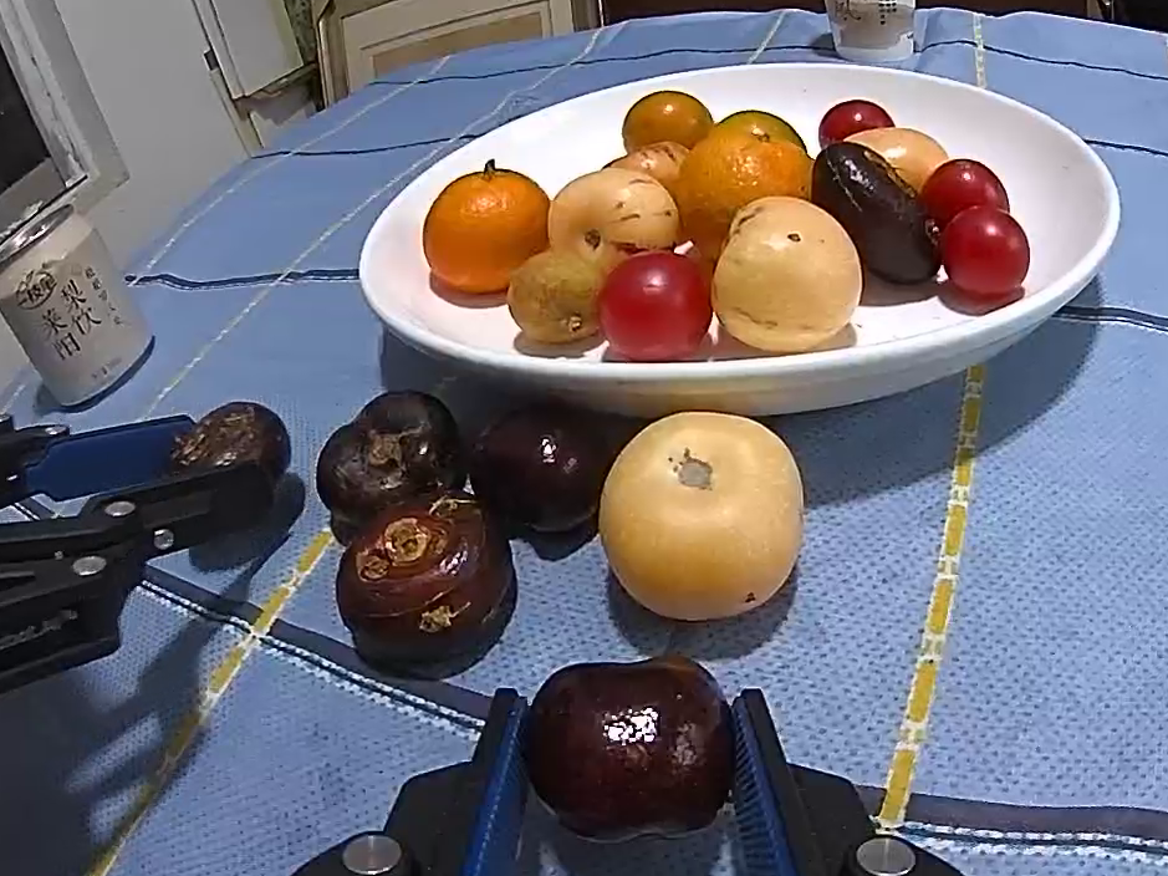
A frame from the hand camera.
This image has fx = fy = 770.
Operator: Working up from the photo's lower edge, would the dark fruit at (x=623, y=745) be met later than the tan round fruit at (x=699, y=504)?
a. no
b. yes
Robot: a
Operator: After a horizontal flip (left swapped with right), which half of the image would the part of the white plate at (x=872, y=363) be in, left or right?
a. left
b. right
Robot: a
Operator: In a NumPy image array indexed as img[row, col] with row 0 at the top, is the row index of the tan round fruit at (x=699, y=504) larger than that of the dark fruit at (x=623, y=745)?
a. yes
b. no
Robot: b
